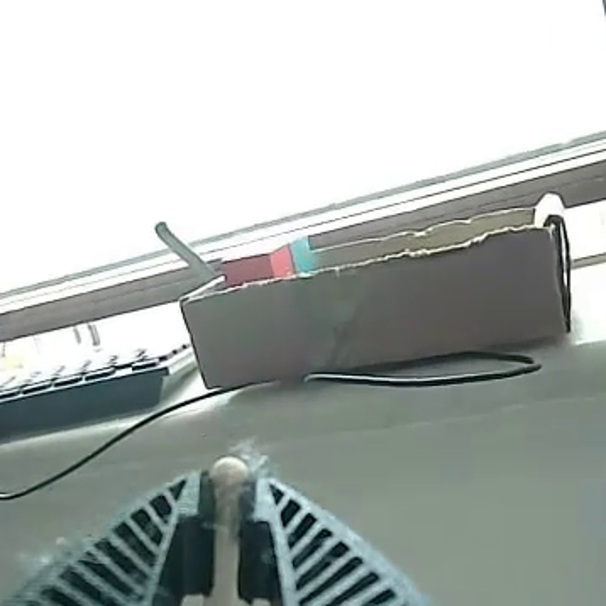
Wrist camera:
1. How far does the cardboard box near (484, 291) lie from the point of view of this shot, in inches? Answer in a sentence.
The z-distance from the camera to the cardboard box near (484, 291) is 13.4 in.
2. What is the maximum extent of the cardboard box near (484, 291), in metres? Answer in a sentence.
The longest measurement of the cardboard box near (484, 291) is around 0.181 m.
